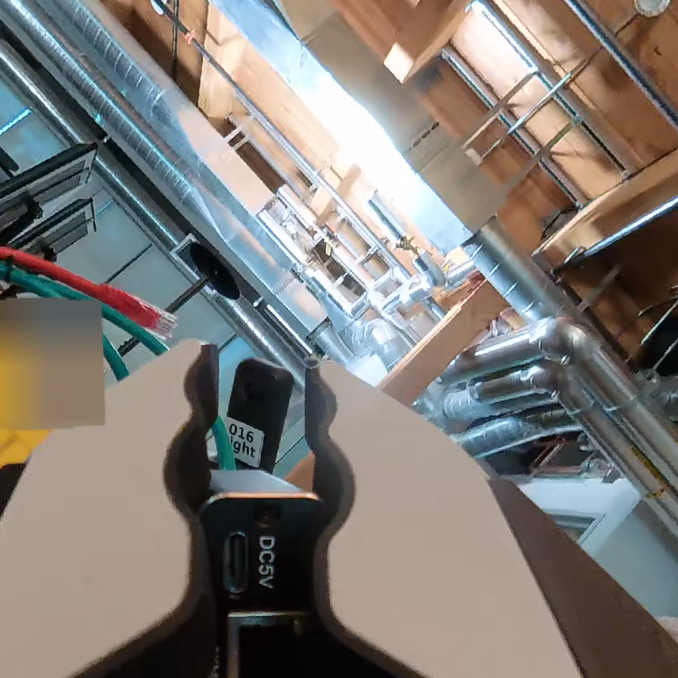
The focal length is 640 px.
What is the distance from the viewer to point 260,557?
4.35 inches

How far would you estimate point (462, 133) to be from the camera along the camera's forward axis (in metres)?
3.739

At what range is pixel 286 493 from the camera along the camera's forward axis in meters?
0.114

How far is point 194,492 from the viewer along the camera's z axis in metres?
0.097

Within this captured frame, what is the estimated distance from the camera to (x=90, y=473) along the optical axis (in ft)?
0.290
